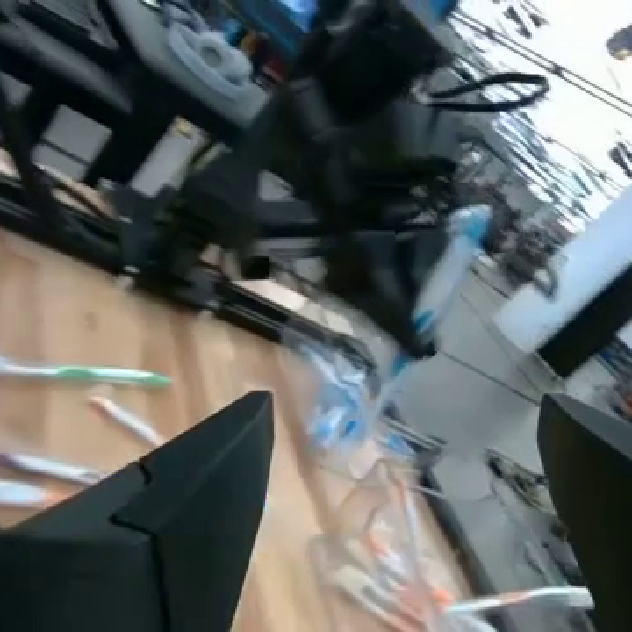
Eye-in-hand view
forward TCP travel left to the brush near <434, 281>:
24.0 cm
the brush near <434, 281> lateral side relative to the gripper:
Right
